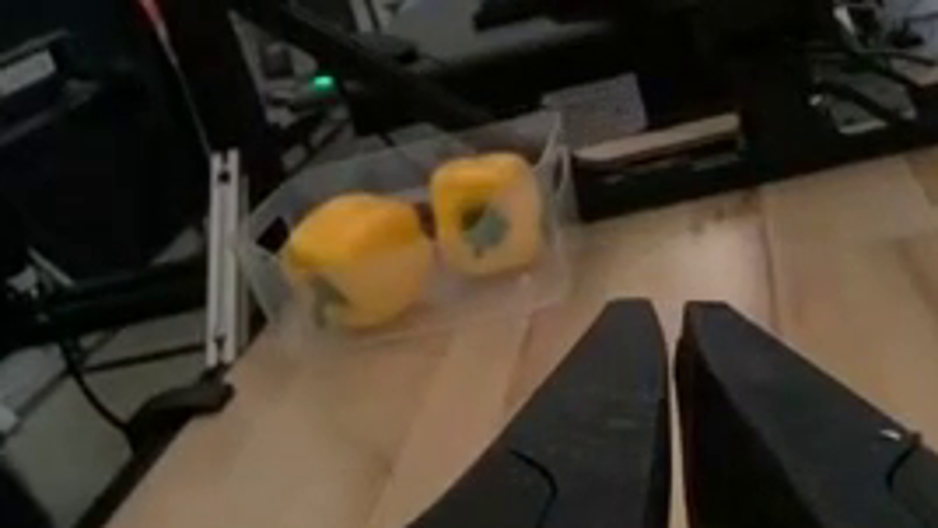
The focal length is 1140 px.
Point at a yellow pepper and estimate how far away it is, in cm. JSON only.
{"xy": [484, 197], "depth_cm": 67.8}
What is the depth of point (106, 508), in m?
0.56
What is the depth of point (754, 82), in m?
0.74
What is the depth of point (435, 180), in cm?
68.3
